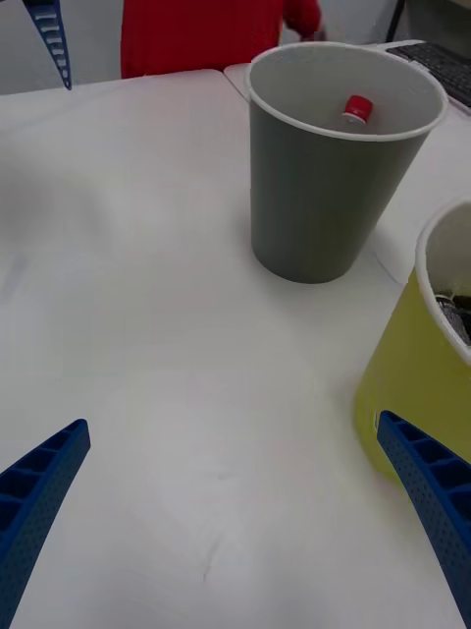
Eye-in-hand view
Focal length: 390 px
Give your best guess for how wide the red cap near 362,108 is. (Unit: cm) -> 3.1
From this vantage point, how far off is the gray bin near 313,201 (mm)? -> 405
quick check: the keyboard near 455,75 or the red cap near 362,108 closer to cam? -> red cap
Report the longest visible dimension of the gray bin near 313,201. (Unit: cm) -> 26.1
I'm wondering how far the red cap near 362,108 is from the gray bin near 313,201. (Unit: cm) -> 16.0
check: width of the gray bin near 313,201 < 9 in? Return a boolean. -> true
